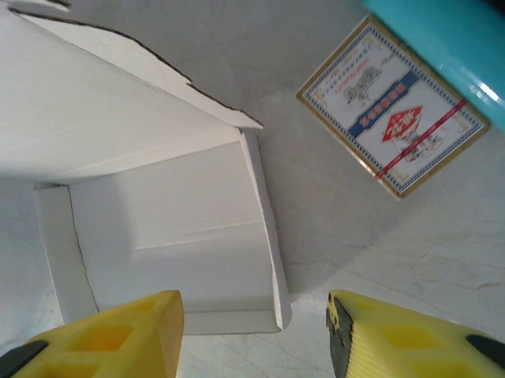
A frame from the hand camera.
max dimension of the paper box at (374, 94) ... 3.4 inches
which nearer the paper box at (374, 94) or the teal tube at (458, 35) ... The teal tube
